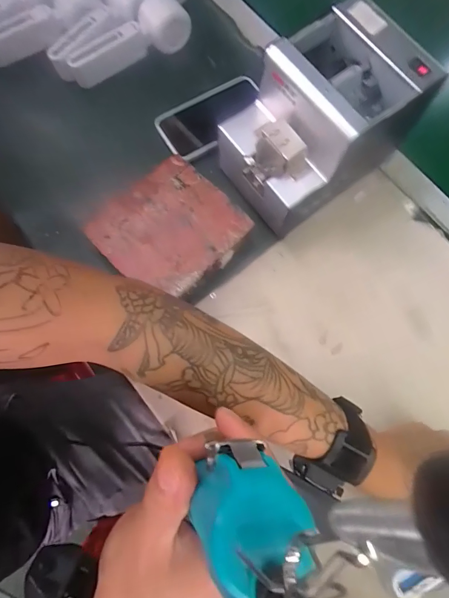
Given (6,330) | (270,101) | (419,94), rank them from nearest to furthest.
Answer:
(6,330) < (419,94) < (270,101)

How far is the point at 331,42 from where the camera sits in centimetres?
36.8

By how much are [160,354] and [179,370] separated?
0.057ft

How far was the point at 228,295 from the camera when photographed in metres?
0.426

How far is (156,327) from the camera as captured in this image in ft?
0.834

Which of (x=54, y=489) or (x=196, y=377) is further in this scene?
(x=54, y=489)

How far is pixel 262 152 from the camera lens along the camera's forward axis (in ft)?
1.257

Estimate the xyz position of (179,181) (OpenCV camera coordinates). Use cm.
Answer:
(-5.2, -13.5, 42.1)

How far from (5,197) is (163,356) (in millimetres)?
347

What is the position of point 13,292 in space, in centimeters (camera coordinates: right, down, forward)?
(-12.8, -0.4, 22.3)

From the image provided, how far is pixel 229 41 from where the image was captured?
48.6 cm

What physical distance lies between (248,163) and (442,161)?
9.99 inches

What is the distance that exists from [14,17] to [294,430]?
0.566 m

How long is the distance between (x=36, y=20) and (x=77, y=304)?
0.425 meters

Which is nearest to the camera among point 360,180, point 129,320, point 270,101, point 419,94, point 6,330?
point 6,330

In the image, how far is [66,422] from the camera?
1.658 ft

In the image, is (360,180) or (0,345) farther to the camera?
(360,180)

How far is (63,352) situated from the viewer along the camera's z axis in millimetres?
251

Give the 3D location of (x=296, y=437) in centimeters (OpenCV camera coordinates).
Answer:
(5.4, 10.5, 28.0)

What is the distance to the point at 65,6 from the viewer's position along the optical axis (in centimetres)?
44.7

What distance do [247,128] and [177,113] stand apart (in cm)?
12.2

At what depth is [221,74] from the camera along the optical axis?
0.500 meters

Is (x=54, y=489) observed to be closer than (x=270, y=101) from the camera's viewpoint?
No
